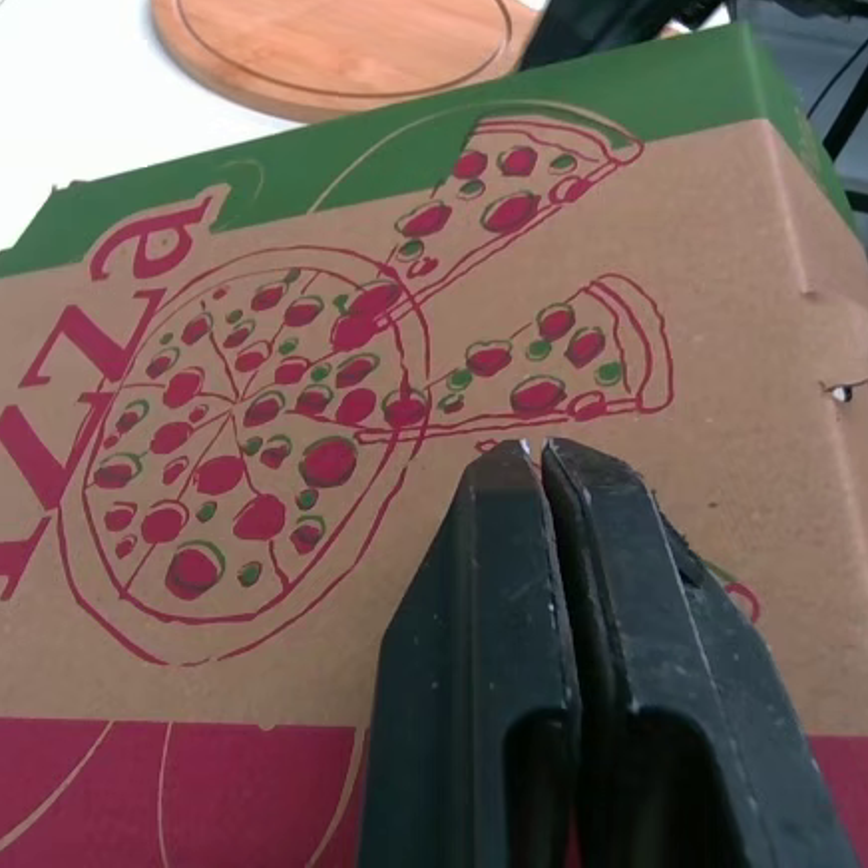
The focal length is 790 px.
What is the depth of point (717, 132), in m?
0.138
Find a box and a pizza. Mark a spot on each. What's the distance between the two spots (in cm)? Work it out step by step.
Box: pixel (132, 534), depth ≈ 13.7 cm
Pizza: pixel (229, 474), depth ≈ 13.7 cm
Difference in the image plane ≈ 2.0 cm
Depth difference = 13.7 − 13.7 = 0.0 cm
Straight-line distance = √(difference in the image plane² + depth difference²) = √(2.0² + 0.0²) = 2.0 cm
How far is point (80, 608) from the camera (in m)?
0.132
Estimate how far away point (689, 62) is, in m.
0.152
